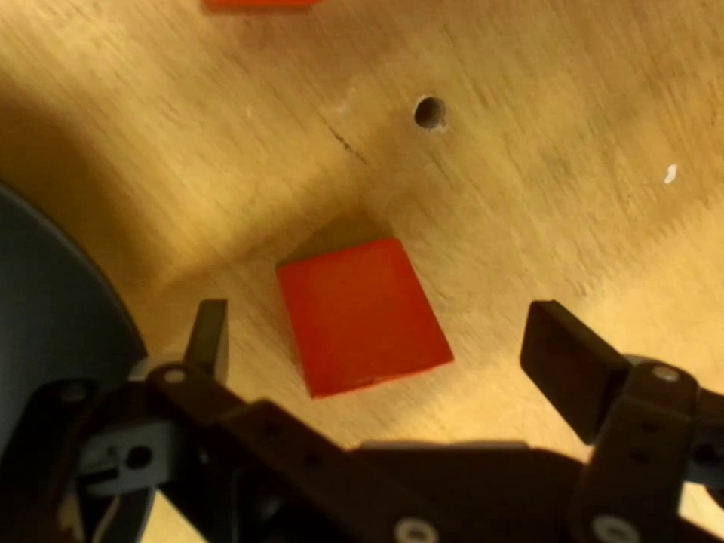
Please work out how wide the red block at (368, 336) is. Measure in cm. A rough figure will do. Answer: Something like 4 centimeters.
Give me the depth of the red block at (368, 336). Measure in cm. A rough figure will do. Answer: I'd say 15 centimeters.
